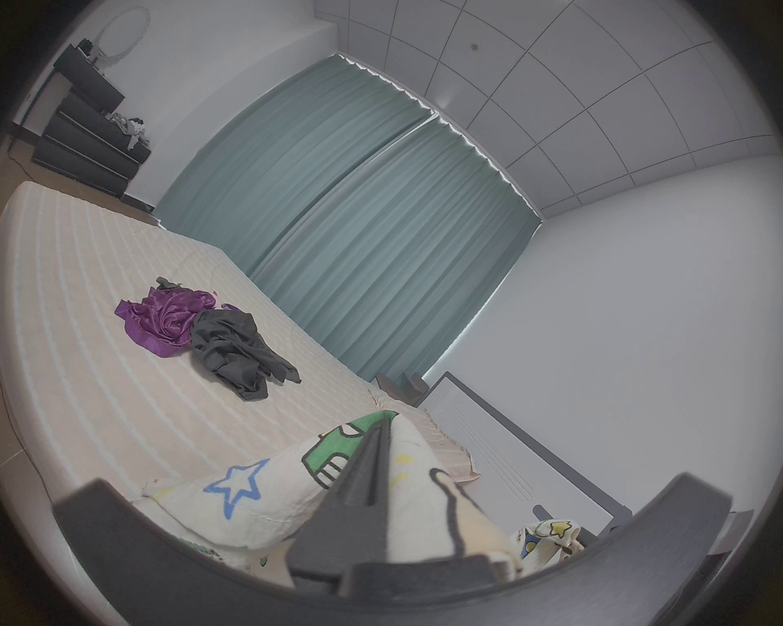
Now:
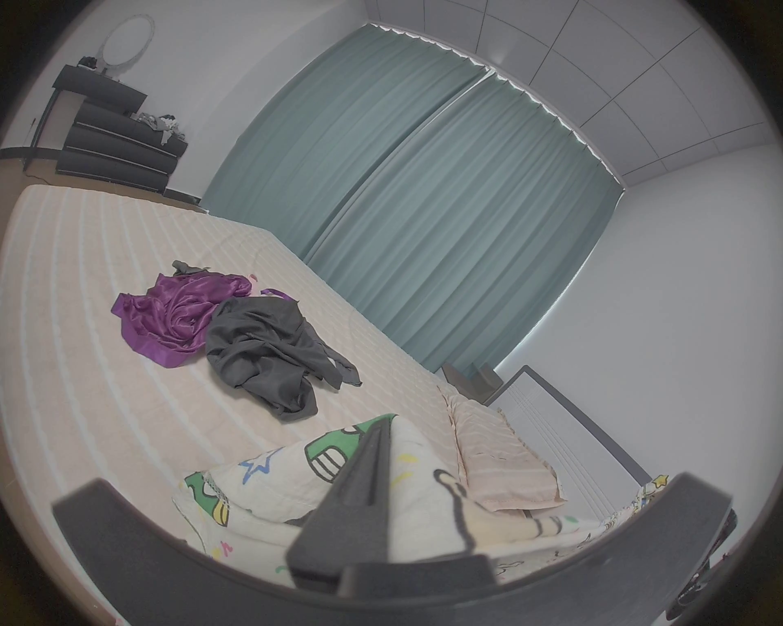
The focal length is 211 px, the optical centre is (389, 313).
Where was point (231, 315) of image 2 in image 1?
[207, 321]
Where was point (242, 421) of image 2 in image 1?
[216, 396]
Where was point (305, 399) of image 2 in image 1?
[259, 384]
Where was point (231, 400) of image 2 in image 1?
[207, 382]
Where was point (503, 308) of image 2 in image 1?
[428, 323]
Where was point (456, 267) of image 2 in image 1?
[387, 288]
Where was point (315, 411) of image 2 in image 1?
[266, 395]
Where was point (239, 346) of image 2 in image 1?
[214, 344]
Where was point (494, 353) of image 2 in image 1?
[422, 364]
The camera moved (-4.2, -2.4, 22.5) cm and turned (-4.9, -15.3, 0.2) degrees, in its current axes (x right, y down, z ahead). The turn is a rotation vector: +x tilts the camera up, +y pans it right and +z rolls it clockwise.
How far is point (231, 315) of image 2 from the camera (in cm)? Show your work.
In image 1: (207, 321)
Lens distortion: too large to triangulate
Estimated depth ~ 36.5 cm
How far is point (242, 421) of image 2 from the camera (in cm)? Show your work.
In image 1: (216, 396)
Lens distortion: too large to triangulate
Estimated depth ~ 30.1 cm
